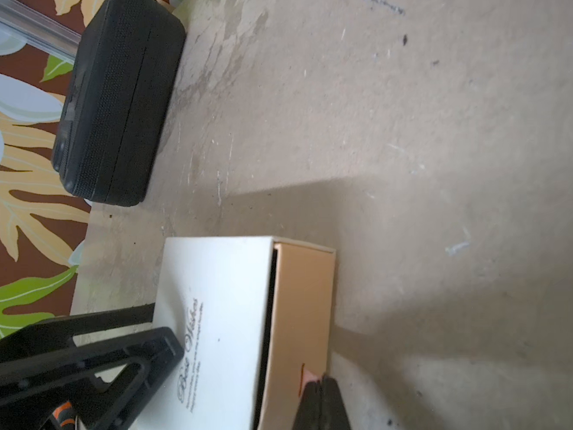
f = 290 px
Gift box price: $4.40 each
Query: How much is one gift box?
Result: $4.40
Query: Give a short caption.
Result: Gripper reaching for a small gift box
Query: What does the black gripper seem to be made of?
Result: It seems to be made of plastic.
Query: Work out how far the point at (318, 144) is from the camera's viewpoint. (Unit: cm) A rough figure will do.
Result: The point at (318, 144) appears at a camera distance of 14 cm.
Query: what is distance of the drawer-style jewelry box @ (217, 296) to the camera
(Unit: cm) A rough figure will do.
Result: The depth of the drawer-style jewelry box @ (217, 296) is 12 cm.
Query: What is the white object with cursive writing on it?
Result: It is a small box with a white top and a tan side.
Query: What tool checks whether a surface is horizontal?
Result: A spirit level
